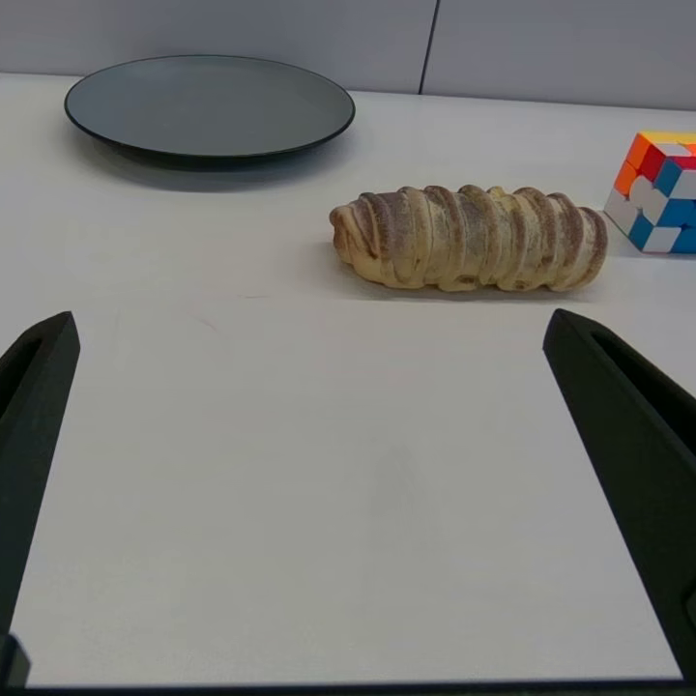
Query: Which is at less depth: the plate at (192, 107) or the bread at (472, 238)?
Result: The bread.
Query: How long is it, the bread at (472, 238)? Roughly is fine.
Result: 143mm.
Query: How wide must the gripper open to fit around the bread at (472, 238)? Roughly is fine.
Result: 56mm.
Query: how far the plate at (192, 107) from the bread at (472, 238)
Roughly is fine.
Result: 293mm.
